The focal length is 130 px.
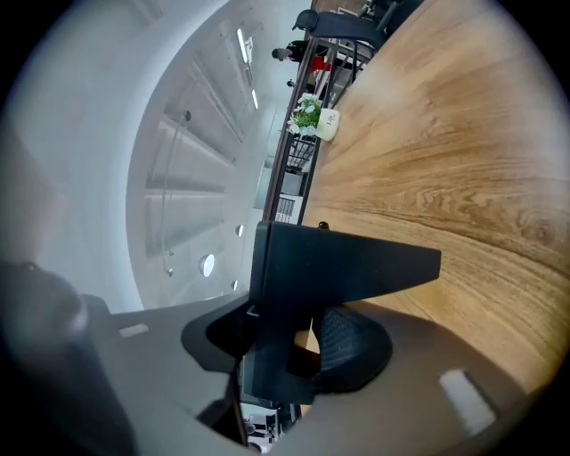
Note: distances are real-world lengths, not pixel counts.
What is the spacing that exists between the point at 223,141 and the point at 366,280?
17.528 ft

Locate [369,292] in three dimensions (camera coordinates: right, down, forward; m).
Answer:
(0.054, 0.043, 0.076)

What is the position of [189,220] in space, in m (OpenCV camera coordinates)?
(-2.879, -0.212, 3.454)

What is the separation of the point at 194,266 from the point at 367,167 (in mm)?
5127

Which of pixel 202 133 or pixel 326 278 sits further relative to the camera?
pixel 202 133

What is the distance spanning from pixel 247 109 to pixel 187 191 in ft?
12.549

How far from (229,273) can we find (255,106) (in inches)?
286.22

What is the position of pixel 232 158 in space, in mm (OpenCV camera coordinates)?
(-2194, -2786, 4896)

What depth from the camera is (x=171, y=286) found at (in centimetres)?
279.9

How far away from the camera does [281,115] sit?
14.152ft

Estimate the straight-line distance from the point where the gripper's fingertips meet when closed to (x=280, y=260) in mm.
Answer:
51

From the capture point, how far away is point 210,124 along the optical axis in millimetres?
2946

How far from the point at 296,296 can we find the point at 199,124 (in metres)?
4.269

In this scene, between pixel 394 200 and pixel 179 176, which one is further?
pixel 179 176

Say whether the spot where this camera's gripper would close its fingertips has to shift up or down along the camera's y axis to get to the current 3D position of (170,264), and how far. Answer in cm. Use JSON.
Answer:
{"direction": "down", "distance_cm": 88.4}

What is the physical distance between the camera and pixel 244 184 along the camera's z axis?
5.294 m

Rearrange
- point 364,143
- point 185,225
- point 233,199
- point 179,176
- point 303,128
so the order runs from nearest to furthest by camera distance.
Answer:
point 364,143
point 303,128
point 179,176
point 185,225
point 233,199

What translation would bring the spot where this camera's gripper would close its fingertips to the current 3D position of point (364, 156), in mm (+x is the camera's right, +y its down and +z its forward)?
(174, -207, 140)

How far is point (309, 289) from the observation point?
0.072 metres

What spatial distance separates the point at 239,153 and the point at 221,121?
157.3cm

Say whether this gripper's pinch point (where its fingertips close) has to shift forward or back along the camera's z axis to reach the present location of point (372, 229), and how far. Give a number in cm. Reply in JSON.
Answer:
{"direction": "forward", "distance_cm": 9.2}

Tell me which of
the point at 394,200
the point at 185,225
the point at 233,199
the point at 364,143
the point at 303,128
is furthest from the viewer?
the point at 233,199

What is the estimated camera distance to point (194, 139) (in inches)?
101.59

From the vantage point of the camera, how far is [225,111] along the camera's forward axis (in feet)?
10.161

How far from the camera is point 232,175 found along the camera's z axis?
16.422 ft

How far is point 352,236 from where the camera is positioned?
75mm

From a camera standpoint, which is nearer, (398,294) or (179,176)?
(398,294)
